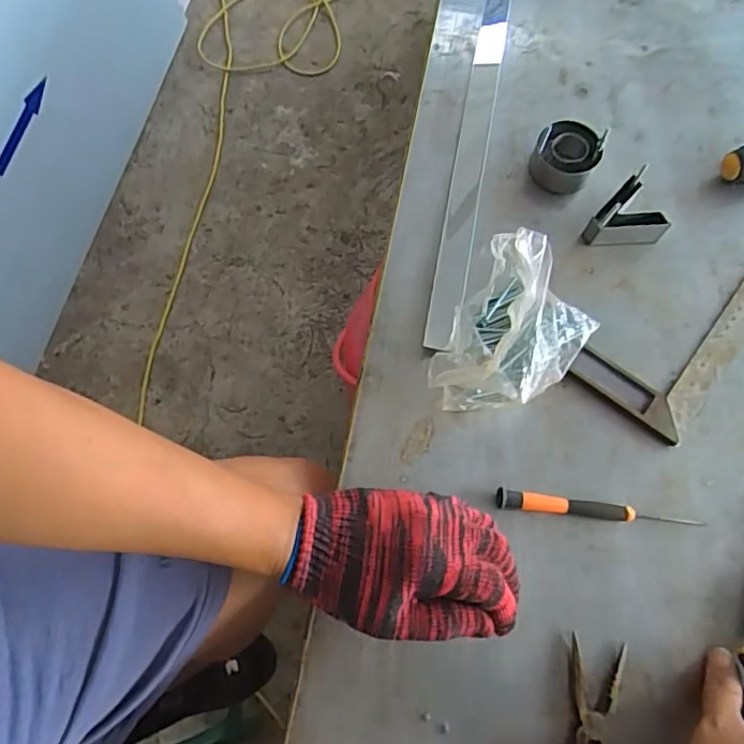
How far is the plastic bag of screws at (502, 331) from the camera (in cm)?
44.4
